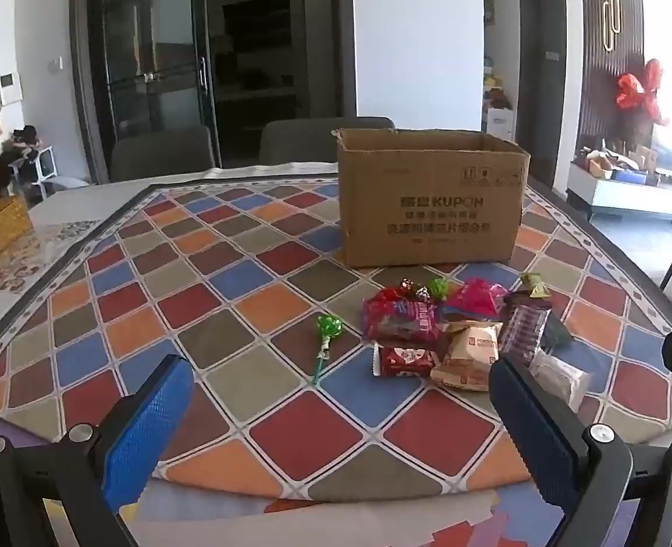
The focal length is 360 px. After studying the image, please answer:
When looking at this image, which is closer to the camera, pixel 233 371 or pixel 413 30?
pixel 233 371

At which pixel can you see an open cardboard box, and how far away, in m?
[430,204], 0.402 m

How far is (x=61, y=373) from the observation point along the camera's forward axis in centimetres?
29.7

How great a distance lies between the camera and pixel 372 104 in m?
1.47

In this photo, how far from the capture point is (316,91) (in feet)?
5.35

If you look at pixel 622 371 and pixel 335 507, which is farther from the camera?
pixel 622 371

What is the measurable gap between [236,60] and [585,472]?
395.6 centimetres

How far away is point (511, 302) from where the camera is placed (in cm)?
35.8

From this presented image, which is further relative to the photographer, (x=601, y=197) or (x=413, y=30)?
(x=601, y=197)

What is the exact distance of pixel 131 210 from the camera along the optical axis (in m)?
0.69

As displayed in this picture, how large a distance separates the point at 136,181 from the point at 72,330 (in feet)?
2.25

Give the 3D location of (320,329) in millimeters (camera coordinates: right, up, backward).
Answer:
(-15, -53, -338)

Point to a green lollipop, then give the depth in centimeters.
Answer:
[326,335], 33.5 centimeters

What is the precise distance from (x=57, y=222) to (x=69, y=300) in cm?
44.4

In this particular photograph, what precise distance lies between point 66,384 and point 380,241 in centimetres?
40.0

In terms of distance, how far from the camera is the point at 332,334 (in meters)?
0.34

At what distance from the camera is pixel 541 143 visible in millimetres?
2881

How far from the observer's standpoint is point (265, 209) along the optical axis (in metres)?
0.64

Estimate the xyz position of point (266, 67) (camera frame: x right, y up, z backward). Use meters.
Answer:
(-0.719, 2.071, -3.153)
